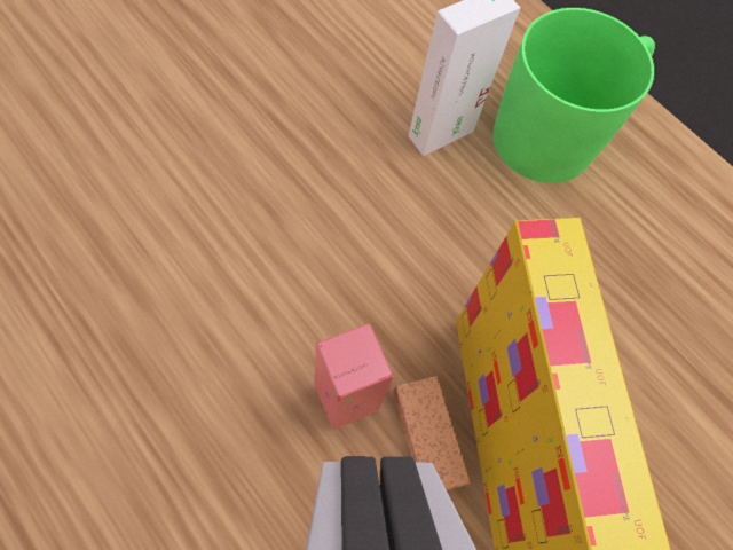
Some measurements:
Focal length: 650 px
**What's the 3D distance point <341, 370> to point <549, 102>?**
~0.21m

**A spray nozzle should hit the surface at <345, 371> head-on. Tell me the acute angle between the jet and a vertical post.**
~0°

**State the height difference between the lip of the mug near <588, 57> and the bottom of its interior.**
~0.08m

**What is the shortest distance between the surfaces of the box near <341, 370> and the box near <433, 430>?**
~0.01m

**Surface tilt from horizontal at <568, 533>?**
~90°

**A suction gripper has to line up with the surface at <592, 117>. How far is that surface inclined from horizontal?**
~90°

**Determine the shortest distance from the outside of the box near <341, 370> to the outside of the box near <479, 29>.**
~0.16m

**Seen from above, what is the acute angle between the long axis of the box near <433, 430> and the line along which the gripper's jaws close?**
~75°

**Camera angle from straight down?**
~25°

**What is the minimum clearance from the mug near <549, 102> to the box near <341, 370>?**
~0.18m

